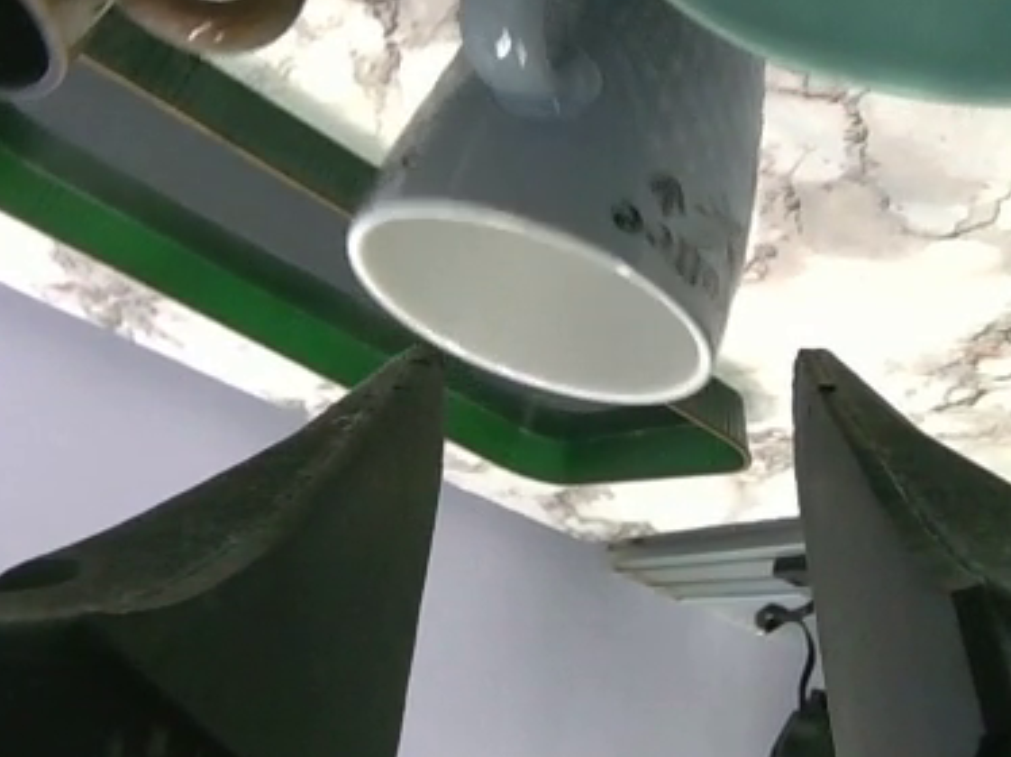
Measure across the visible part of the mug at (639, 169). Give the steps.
True span ≈ 6.0 cm
Edge pixels: (440, 85), (749, 216)
Span in pixels = √((749 − 440)² + (216 − 85)²) = 336 px
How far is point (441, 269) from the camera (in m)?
0.194
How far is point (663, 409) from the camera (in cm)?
46.2
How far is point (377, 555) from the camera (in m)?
0.114
